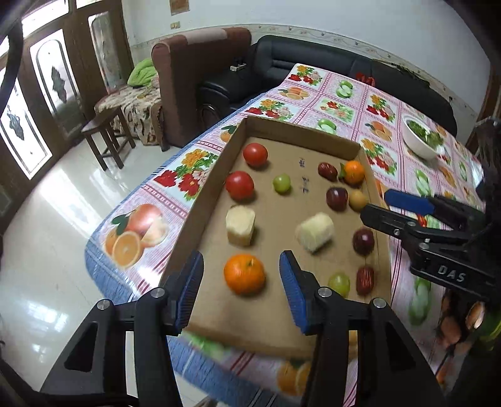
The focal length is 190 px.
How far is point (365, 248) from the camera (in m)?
0.180
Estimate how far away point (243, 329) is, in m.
0.148
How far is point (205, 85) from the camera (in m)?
1.165
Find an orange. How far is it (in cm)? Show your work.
Pixel: (244, 274)
Endpoints: (224, 280), (264, 270)
Size in the image = √((264 - 224)² + (280 - 270)²) = 41 px
Actual size ≈ 3.5 cm
Distance from the camera = focal length × actual size / size in the image = 190 × 3.5 / 41 = 16.2 cm
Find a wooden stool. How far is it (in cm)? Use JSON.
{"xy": [106, 135], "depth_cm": 119.9}
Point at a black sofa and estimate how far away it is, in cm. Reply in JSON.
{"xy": [323, 55], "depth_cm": 103.6}
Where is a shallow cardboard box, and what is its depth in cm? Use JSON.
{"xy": [301, 131], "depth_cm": 28.5}
